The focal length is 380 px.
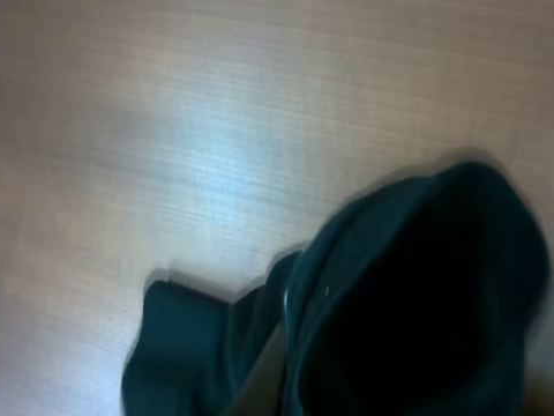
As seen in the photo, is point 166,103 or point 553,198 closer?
point 553,198

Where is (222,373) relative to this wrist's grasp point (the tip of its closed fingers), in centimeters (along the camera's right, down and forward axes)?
(-4.4, 8.2, 16.8)

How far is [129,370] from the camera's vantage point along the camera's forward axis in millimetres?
288

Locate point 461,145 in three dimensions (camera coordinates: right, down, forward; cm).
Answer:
(12.2, -4.2, 23.9)

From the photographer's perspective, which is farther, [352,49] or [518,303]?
[352,49]

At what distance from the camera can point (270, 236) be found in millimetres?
270

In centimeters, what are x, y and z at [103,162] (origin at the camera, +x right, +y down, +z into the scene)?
(-13.7, -3.6, 30.6)

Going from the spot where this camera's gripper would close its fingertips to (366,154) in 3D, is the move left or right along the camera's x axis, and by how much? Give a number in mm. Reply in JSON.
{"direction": "right", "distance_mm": 56}

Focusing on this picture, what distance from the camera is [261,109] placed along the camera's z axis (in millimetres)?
275

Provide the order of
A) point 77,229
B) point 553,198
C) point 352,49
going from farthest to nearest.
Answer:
point 77,229 → point 352,49 → point 553,198

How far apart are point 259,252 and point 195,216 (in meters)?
0.056

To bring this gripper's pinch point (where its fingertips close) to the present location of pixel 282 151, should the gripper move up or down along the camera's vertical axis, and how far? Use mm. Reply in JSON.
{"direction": "up", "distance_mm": 74}

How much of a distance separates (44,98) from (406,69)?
11.40 inches

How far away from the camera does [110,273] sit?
30.0 centimetres

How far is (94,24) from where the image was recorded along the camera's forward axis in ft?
1.025

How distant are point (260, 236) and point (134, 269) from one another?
0.104m

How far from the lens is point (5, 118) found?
33.1cm

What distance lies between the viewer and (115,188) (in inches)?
11.89

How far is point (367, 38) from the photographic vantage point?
0.843 feet

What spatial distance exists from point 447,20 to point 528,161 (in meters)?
0.108

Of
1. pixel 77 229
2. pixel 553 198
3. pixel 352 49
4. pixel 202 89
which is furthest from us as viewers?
pixel 77 229

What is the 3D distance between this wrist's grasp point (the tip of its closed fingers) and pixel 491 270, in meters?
0.183

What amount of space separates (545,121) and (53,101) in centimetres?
36.8

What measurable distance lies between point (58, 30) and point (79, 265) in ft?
0.637

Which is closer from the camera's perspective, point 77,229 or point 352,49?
point 352,49

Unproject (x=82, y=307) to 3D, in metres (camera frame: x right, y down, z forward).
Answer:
(-0.153, 0.079, 0.305)

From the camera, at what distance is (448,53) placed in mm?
243
